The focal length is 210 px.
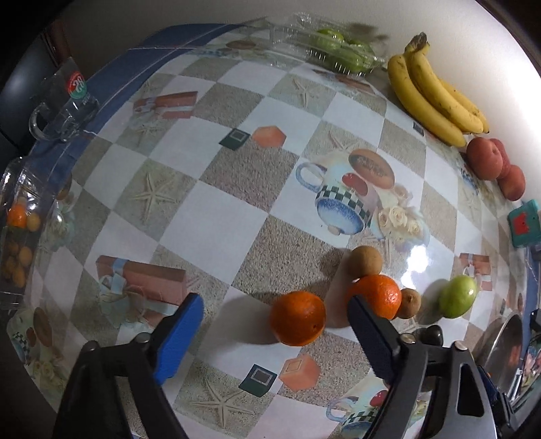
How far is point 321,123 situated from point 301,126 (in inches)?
0.91

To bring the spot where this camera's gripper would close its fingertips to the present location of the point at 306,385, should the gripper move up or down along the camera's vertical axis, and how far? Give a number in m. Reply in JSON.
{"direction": "down", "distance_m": 0.079}

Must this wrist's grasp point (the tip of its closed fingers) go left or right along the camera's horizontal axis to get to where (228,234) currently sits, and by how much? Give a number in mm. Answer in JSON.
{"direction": "left", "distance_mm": 34}

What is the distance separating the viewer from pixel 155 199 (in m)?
0.156

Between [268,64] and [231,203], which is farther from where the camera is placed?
[268,64]

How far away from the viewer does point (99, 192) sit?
0.152 meters

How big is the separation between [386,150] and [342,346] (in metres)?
0.201

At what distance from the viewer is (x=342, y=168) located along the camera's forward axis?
0.582ft

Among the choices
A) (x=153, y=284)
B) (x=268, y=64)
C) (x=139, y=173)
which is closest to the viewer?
(x=153, y=284)

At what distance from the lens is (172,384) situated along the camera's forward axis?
0.119m

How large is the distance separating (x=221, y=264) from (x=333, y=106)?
20.6 centimetres

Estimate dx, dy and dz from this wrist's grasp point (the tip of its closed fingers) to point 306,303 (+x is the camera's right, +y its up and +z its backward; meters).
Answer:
(0.019, -0.005, 0.012)

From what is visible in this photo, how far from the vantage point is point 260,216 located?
160 mm

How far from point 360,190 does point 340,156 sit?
0.126 ft

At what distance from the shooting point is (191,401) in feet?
0.384

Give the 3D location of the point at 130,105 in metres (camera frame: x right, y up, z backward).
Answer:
(-0.188, 0.174, -0.181)

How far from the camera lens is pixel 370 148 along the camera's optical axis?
187mm

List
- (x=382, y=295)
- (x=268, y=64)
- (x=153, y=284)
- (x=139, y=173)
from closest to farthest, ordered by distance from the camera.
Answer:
(x=382, y=295), (x=153, y=284), (x=139, y=173), (x=268, y=64)

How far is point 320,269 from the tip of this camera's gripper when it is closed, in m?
0.044

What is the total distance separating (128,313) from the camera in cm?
13.0

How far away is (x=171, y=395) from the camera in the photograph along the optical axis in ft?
0.381

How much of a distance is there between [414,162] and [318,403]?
0.263m

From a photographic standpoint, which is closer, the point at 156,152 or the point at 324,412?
the point at 324,412

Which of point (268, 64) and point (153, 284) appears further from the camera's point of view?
point (268, 64)

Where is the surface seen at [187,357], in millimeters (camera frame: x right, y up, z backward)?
(-64, -90, -127)

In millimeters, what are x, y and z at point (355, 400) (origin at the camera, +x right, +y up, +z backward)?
(69, -140, -127)

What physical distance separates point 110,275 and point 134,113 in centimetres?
19.3
